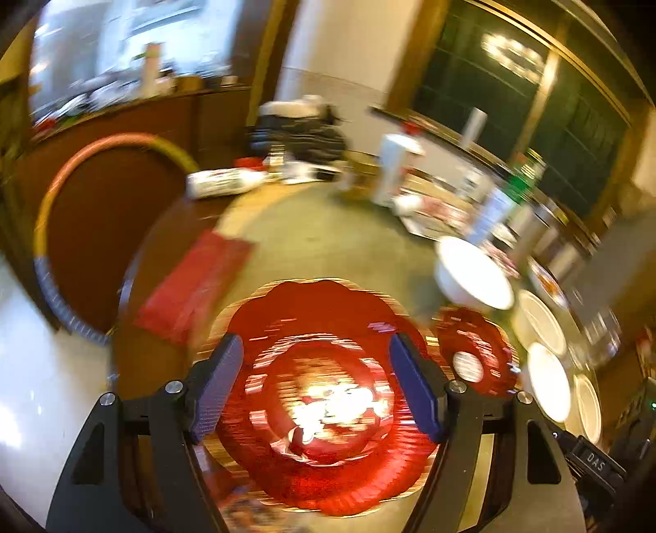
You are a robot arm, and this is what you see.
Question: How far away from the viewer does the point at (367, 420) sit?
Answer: 18.8 centimeters.

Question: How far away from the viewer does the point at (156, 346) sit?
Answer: 22.3 centimeters.

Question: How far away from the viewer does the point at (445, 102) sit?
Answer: 127.9 centimeters.

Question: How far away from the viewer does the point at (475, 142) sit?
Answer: 130.8 centimeters.

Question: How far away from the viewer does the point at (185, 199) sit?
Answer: 41.3 centimeters.

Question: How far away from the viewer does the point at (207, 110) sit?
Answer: 101.7 centimeters.

